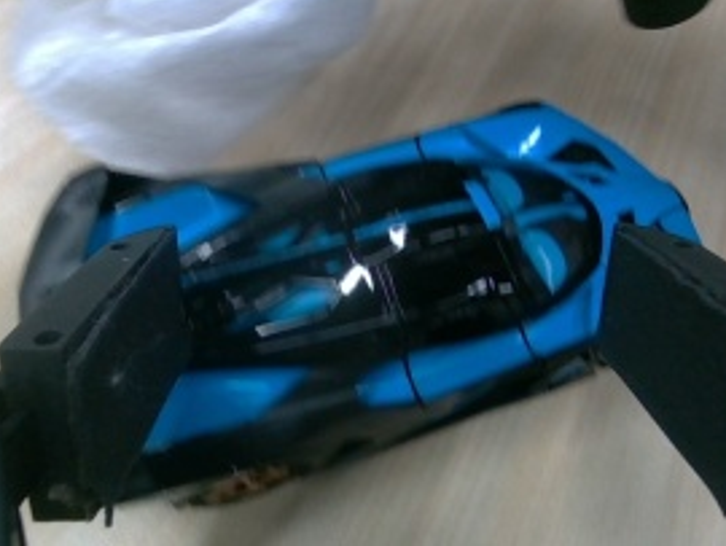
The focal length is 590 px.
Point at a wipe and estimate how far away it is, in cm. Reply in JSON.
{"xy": [159, 60], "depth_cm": 12.1}
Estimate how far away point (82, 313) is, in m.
0.067
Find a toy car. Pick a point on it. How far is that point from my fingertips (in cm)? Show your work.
Where the fingertips would meet: pixel (386, 262), depth: about 11.4 cm
Toy car: pixel (393, 267), depth: about 11.2 cm
Forward = object depth - fingertip depth = 11.2 - 11.4 = -0.2 cm
Right of the fingertips: about 0.1 cm
Down from the fingertips: about 0.1 cm
Total distance = sqrt(forward^2 + right^2 + down^2) = sqrt((-0.2)^2 + 0.1^2 + 0.1^2) = 0.2 cm
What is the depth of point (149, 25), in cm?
12.4
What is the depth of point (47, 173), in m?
0.164
